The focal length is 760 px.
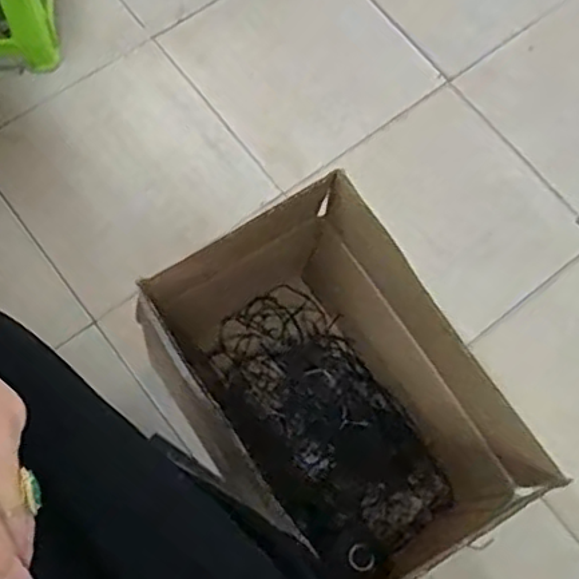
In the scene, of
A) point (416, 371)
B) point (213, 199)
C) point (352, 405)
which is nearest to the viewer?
point (416, 371)

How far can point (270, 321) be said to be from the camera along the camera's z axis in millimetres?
1266

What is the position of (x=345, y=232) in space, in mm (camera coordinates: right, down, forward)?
(75, -78, 1033)

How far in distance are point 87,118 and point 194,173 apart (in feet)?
0.773

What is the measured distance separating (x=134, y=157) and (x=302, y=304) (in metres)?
0.434

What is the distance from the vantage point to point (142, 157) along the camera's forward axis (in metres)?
1.401

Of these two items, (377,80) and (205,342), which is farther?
(377,80)

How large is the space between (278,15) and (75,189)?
53.9 cm

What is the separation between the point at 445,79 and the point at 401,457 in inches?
29.12

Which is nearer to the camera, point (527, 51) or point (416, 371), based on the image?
point (416, 371)

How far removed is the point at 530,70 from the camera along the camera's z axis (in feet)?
4.773

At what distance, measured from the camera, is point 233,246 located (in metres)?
0.953

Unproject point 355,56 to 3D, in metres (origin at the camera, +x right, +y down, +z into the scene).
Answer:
(0.127, -0.457, 1.507)

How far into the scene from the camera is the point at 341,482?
3.776 ft

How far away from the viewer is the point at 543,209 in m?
1.443

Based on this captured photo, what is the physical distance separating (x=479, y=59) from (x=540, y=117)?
0.518 feet

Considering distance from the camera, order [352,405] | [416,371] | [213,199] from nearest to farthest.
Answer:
1. [416,371]
2. [352,405]
3. [213,199]

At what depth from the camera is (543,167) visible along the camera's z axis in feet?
4.735

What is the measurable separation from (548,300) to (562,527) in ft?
1.292

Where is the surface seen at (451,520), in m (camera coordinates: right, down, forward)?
(0.231, 0.332, 1.101)

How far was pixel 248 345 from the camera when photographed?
4.068 ft

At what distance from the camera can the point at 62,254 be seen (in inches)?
51.63

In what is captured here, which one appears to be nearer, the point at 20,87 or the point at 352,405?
the point at 352,405
